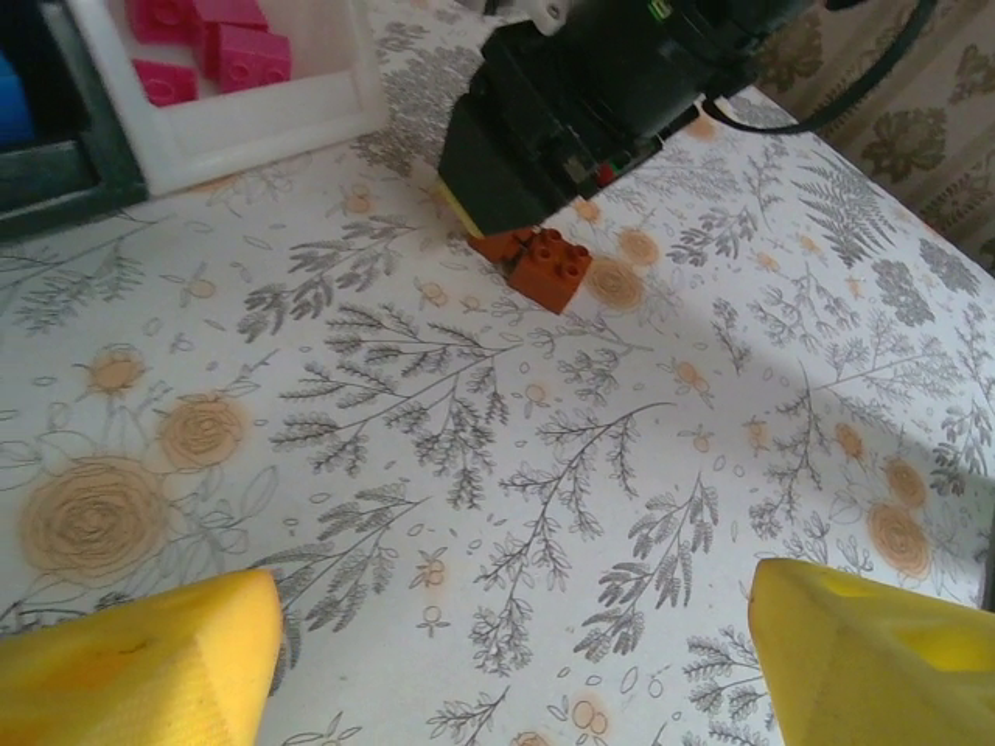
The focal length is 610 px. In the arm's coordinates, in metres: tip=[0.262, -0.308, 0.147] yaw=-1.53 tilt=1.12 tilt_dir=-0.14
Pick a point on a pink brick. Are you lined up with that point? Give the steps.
Pink brick: at (157, 27)
Where the gripper would land if lowered vertically: (375, 707)
Offset right in the image ≈ -0.149 m
Offset up in the image ≈ 0.292 m
Image right, in the arm's axes = (cos(yaw), sin(yaw)) = (cos(-1.53), sin(-1.53)) = (0.041, -0.999)
Image up, in the arm's axes = (-sin(yaw), cos(yaw)) = (0.999, 0.041)
Move = offset right × image right + offset up × image up = -0.149 × (0.041, -0.999) + 0.292 × (0.999, 0.041) = (0.286, 0.161) m
Goal = tip + move = (0.262, -0.308) + (0.286, 0.161) = (0.548, -0.147) m
Length of the move = √(0.286² + 0.161²) = 0.328 m
Lined up (within 0.02 m)? 0.328 ≥ 0.02, so no
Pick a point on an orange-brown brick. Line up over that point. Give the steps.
Orange-brown brick: at (551, 271)
Where the gripper would land if lowered vertically: (375, 707)
Offset right in the image ≈ 0.060 m
Offset up in the image ≈ 0.190 m
Image right, in the arm's axes = (cos(yaw), sin(yaw)) = (cos(-1.53), sin(-1.53)) = (0.041, -0.999)
Image up, in the arm's axes = (-sin(yaw), cos(yaw)) = (0.999, 0.041)
Move = offset right × image right + offset up × image up = 0.060 × (0.041, -0.999) + 0.190 × (0.999, 0.041) = (0.192, -0.052) m
Goal = tip + move = (0.262, -0.308) + (0.192, -0.052) = (0.454, -0.360) m
Length of the move = √(0.192² + (-0.052)²) = 0.199 m
Lined up before the move (within 0.02 m)? 0.199 ≥ 0.02, so no
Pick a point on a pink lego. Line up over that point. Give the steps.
Pink lego: at (254, 55)
Where the gripper would land if lowered vertically: (375, 707)
Offset right in the image ≈ -0.096 m
Offset up in the image ≈ 0.263 m
Image right, in the arm's axes = (cos(yaw), sin(yaw)) = (cos(-1.53), sin(-1.53)) = (0.041, -0.999)
Image up, in the arm's axes = (-sin(yaw), cos(yaw)) = (0.999, 0.041)
Move = offset right × image right + offset up × image up = -0.096 × (0.041, -0.999) + 0.263 × (0.999, 0.041) = (0.259, 0.107) m
Goal = tip + move = (0.262, -0.308) + (0.259, 0.107) = (0.521, -0.201) m
Length of the move = √(0.259² + 0.107²) = 0.280 m
Lined up before the move (within 0.02 m)? 0.280 ≥ 0.02, so no
